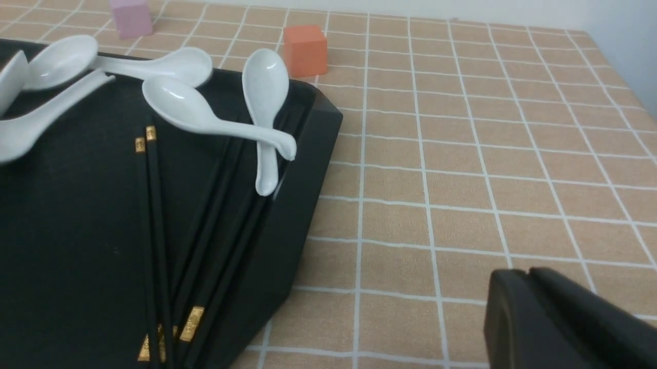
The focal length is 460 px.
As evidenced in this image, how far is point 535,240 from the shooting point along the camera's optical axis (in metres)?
0.316

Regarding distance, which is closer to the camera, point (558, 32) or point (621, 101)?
point (621, 101)

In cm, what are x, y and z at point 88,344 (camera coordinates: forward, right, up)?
(24.3, -13.0, -7.9)

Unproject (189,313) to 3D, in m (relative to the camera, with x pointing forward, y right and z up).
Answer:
(0.258, -0.082, -0.067)

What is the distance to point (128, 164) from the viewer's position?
0.347m

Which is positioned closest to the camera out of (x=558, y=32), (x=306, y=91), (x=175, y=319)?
(x=175, y=319)

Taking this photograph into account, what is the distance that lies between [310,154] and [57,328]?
18.6cm

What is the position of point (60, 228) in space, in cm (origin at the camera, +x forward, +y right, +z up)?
(30.0, -17.8, -2.3)

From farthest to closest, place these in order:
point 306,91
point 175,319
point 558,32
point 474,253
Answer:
point 558,32
point 306,91
point 474,253
point 175,319

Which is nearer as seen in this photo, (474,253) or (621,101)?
(474,253)

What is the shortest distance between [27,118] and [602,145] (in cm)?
46.3

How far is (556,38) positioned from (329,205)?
41.3 centimetres

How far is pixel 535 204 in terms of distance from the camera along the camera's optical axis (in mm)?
344

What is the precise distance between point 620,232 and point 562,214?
3.8cm

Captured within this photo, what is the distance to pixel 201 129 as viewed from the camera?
0.354 m

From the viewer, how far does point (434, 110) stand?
0.439 meters

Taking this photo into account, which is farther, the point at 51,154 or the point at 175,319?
the point at 51,154

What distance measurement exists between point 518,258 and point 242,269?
177mm

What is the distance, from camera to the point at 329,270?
29.1cm

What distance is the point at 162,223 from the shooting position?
305mm

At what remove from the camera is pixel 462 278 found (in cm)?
29.0

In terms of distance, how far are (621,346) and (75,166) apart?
0.358 m

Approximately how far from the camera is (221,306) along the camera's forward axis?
26.2cm
